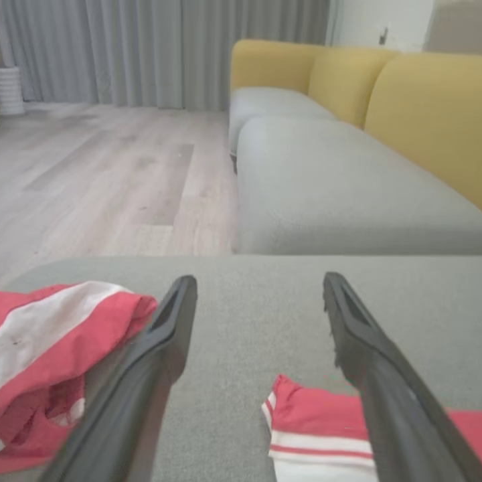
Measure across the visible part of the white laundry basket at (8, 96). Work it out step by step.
Real size ≈ 36.2 cm
Edges: (6, 68), (11, 115)
Size in pixels = √((11 - 6)² + (115 - 68)²) = 47 px
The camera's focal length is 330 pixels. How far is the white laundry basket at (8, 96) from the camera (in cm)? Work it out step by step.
Depth = focal length × real size / size in pixels = 330 × 36.2 / 47 = 254.2 cm
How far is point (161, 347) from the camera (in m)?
0.077
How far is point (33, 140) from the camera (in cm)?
218.7
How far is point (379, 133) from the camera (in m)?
1.460
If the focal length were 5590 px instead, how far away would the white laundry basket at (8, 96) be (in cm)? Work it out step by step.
Depth = focal length × real size / size in pixels = 5590 × 36.2 / 47 = 4305.5 cm
